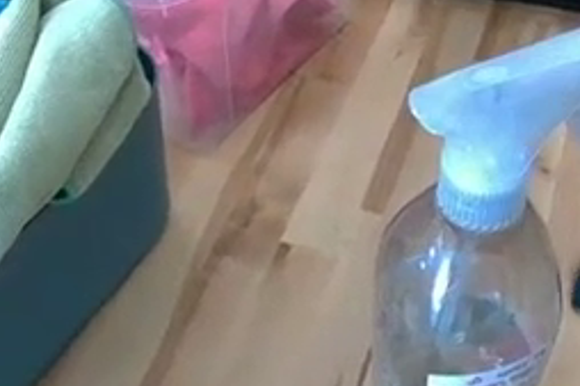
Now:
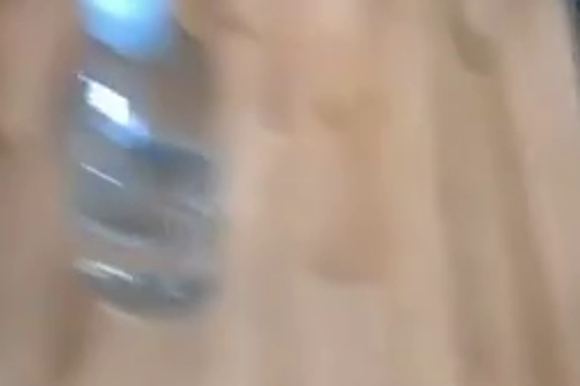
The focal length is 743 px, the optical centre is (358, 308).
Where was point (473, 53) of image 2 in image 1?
out of view
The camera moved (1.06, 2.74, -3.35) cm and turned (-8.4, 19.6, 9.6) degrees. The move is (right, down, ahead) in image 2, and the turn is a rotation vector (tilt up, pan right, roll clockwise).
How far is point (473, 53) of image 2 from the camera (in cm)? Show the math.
Same point in image 1: out of view, so can't triangulate
Depth ≈ 61.6 cm
